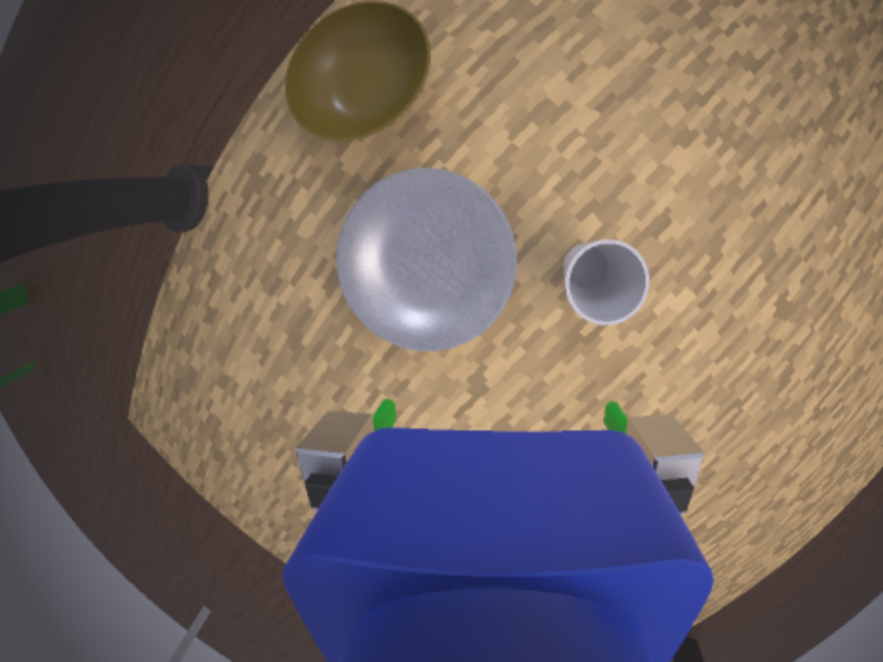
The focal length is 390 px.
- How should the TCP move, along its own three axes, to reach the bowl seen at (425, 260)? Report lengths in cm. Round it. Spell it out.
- Left by eight centimetres, up by four centimetres, forward by twenty-six centimetres
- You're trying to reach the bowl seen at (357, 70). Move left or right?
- Left
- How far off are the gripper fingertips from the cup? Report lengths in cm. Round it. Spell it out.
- Twenty-eight centimetres
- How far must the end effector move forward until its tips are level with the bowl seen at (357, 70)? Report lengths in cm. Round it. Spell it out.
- Twenty-six centimetres
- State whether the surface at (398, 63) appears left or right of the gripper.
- Left
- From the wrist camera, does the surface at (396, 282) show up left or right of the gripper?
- Left
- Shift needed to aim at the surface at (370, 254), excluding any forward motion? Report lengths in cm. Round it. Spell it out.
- Left by fourteen centimetres, up by five centimetres
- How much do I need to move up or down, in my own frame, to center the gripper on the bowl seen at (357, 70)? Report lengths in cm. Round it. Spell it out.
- Up by twenty-five centimetres
